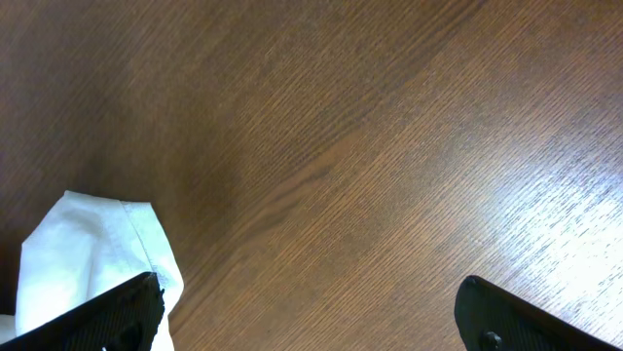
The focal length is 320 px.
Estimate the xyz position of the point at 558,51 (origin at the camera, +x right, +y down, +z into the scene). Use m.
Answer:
(0.175, -0.086, 0.219)

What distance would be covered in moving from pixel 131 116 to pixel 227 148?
88mm

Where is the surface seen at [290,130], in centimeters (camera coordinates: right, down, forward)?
(-1.4, -3.4, 24.6)

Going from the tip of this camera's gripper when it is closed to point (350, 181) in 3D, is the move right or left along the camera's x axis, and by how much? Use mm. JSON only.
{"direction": "right", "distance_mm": 32}

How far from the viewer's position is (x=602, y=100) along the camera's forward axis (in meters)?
0.216

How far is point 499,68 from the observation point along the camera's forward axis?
0.224 meters

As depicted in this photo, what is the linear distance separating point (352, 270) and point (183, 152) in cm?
16.5

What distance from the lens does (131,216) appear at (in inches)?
10.27

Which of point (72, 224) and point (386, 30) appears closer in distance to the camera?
point (386, 30)

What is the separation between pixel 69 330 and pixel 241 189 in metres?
0.193

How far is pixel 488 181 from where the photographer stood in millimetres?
228

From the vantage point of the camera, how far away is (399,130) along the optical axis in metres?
0.235

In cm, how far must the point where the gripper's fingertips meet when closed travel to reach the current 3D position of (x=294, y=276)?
16.1

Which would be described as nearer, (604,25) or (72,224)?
(604,25)

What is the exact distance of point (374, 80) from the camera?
0.236 metres

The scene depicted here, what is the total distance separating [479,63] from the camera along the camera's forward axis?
0.226 metres

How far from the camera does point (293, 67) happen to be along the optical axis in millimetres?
244

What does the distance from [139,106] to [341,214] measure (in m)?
0.188

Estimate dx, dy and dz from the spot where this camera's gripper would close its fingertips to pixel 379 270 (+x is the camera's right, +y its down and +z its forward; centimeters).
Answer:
(5.4, 3.8, 14.6)

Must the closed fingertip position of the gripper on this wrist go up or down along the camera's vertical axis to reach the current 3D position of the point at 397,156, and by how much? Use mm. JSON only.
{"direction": "up", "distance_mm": 48}

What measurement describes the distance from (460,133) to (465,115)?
0.013 m

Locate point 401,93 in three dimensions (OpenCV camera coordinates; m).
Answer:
(0.069, -0.060, 0.234)

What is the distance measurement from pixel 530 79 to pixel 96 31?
0.344m

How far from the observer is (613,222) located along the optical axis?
8.59 inches

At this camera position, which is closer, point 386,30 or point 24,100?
point 386,30
